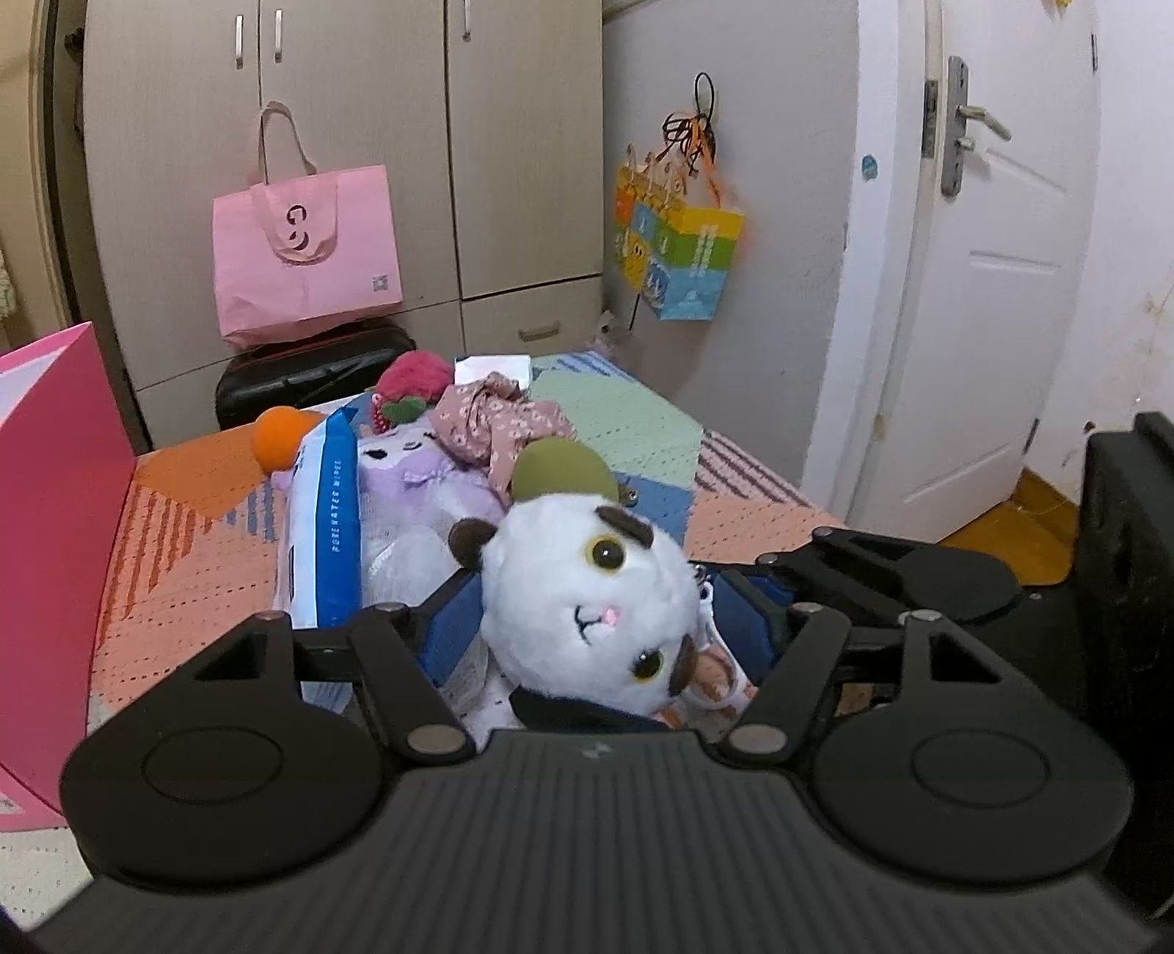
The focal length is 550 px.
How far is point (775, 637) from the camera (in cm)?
10.5
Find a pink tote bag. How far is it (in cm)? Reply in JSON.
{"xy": [303, 253], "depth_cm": 76.1}
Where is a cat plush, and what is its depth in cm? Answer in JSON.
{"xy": [588, 594], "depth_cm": 13.7}
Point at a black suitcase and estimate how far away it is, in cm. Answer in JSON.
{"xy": [340, 362], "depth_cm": 79.8}
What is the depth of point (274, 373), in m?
0.76
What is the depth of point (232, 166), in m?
0.70
